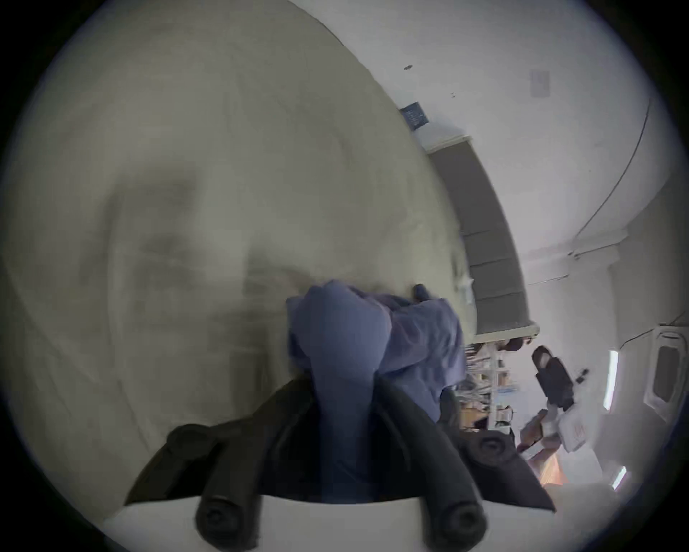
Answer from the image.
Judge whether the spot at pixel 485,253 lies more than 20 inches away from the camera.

Yes.

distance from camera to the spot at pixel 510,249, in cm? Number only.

75.4

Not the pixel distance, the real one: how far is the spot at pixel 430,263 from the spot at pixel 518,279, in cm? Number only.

71.4

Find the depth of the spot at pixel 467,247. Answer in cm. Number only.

87.7

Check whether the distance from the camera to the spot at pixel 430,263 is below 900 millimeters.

Yes.

